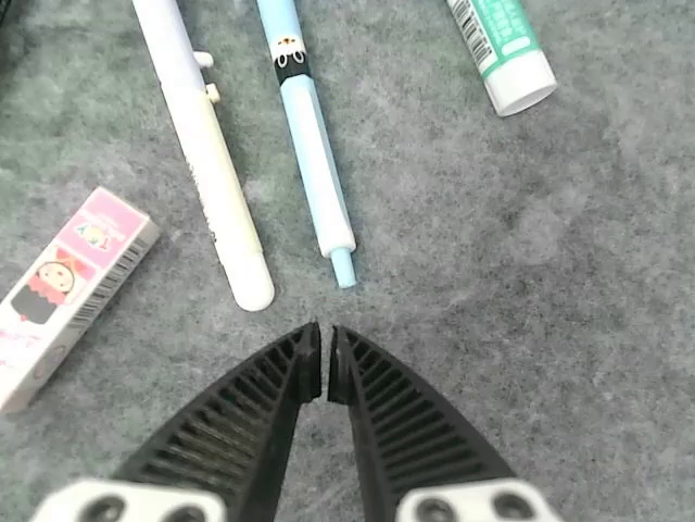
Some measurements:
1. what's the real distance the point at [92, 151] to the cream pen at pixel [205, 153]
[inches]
1.4
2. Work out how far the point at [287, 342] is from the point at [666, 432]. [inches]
5.0
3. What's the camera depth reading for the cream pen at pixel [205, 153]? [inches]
5.4
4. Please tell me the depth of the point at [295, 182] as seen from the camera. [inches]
5.9
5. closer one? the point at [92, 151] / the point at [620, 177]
point at [92, 151]
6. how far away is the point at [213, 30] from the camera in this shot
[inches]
6.1
